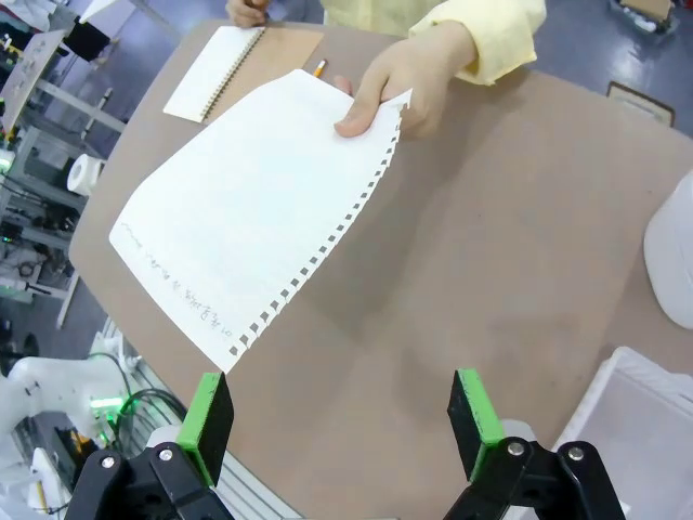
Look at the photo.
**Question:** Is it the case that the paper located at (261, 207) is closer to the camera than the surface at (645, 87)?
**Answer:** yes

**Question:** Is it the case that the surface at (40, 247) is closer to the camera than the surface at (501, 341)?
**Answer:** no

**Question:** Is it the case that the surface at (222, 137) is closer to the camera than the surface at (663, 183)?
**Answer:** yes

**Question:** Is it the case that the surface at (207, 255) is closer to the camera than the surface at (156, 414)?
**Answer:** yes

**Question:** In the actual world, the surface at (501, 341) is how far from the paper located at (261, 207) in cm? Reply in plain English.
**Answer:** Taking depth into account, the surface at (501, 341) and the paper located at (261, 207) are 26.1 cm apart.

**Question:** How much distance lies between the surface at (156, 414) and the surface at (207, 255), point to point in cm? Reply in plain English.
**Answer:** The 3D distance between the surface at (156, 414) and the surface at (207, 255) comes to 63.0 cm.

